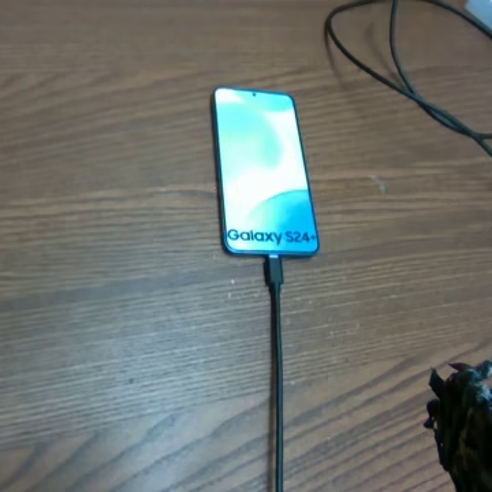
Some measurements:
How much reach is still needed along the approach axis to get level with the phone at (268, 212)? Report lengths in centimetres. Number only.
25.1
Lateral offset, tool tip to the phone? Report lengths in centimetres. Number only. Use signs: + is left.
-5.5
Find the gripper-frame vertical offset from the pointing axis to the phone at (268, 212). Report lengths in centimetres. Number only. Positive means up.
-5.6
